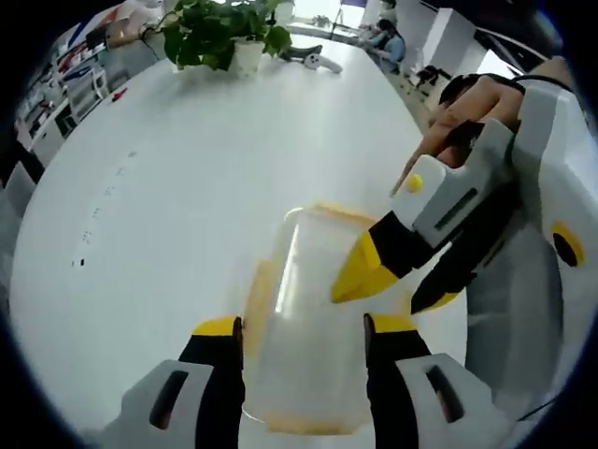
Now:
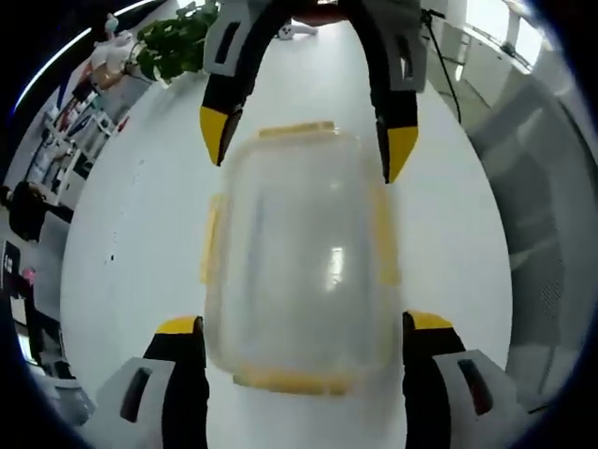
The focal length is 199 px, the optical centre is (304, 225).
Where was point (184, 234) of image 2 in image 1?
[183, 271]
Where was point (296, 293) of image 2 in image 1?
[310, 354]
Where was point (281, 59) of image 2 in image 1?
[303, 92]
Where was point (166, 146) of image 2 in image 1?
[166, 147]
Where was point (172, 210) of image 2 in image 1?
[167, 236]
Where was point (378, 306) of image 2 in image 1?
hidden
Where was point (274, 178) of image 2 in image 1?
[293, 237]
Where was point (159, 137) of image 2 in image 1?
[158, 130]
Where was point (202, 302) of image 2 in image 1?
hidden
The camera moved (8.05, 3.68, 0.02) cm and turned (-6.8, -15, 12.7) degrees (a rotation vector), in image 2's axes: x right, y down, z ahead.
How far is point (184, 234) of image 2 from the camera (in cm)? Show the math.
Same point in image 1: (183, 271)
Lens distortion: too large to triangulate
Estimated depth ≈ 21.2 cm
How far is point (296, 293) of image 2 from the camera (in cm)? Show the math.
Same point in image 1: (310, 354)
Lens distortion: too large to triangulate
Estimated depth ≈ 16.6 cm
